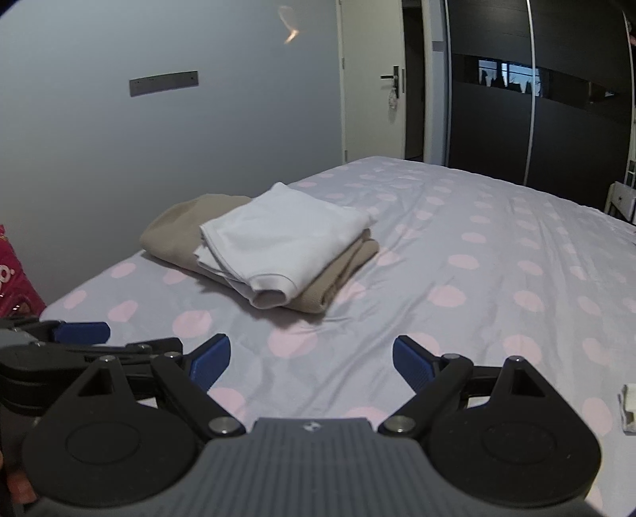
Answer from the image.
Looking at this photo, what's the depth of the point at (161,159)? Roughly 143.7 cm.
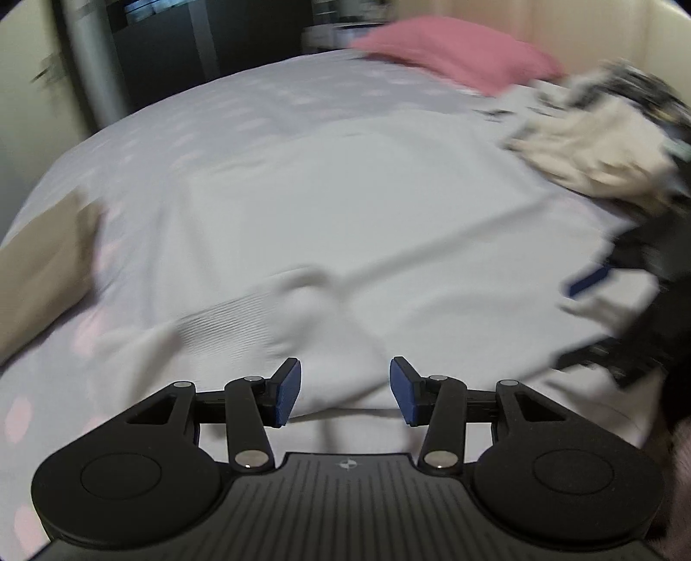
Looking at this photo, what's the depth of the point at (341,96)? Roughly 63.6 cm.
